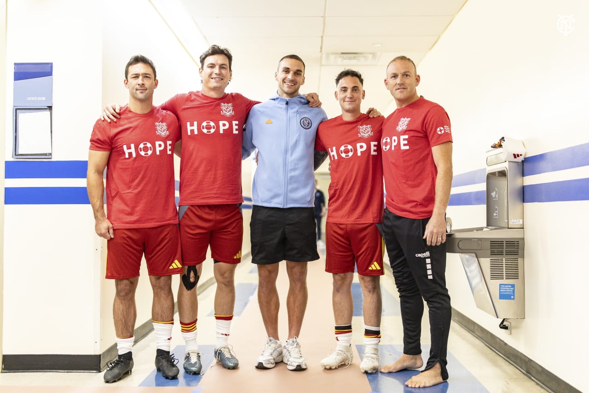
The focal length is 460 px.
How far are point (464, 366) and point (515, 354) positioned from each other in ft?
1.08

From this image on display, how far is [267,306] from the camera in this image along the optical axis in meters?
2.85

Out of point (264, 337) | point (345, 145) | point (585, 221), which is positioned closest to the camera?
point (585, 221)

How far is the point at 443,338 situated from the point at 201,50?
428 centimetres

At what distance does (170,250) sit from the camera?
2670 mm

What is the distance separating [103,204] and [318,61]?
3638 mm

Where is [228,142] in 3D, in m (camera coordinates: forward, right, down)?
(2.78, -0.40, -0.33)

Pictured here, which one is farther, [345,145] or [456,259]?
[456,259]

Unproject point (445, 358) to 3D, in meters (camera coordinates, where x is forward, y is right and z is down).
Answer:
(2.56, 0.84, 0.90)

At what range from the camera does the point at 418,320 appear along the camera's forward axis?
267 cm

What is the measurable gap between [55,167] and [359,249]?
1.96m

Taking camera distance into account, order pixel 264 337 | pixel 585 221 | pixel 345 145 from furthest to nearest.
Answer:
1. pixel 264 337
2. pixel 345 145
3. pixel 585 221

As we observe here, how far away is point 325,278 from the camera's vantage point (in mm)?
6680

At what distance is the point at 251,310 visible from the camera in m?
4.50

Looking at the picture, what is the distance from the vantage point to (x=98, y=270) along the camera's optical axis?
112 inches

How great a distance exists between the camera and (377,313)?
2.75m

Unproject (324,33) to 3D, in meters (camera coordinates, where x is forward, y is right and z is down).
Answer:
(4.70, 0.30, -1.67)

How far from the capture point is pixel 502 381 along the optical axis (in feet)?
8.61

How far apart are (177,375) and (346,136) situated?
171 centimetres

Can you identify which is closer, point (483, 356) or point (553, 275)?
point (553, 275)

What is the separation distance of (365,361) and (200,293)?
3.28 m

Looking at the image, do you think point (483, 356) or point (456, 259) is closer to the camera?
point (483, 356)

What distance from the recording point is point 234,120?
111 inches
